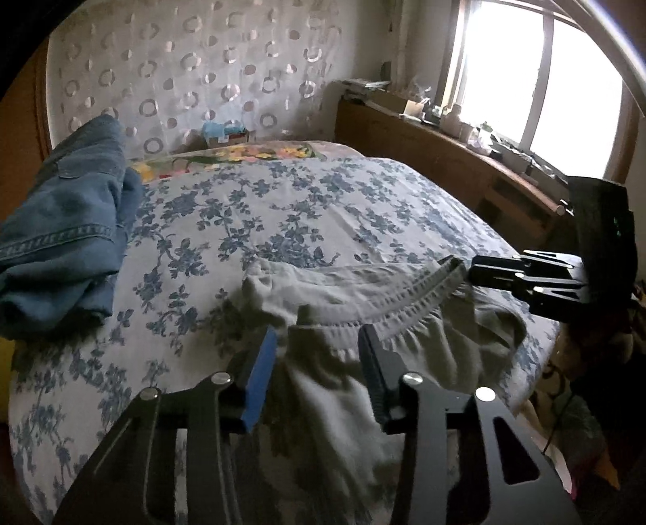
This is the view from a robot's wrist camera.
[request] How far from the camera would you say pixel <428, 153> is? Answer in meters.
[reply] 1.342 meters
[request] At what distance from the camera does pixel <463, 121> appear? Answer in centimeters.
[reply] 123.8 centimeters
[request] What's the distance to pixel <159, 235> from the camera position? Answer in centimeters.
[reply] 23.2 centimeters
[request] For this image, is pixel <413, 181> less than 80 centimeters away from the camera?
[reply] Yes
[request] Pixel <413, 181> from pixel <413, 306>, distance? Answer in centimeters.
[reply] 35.0 centimeters
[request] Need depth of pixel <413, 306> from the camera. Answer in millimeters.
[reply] 180 millimeters
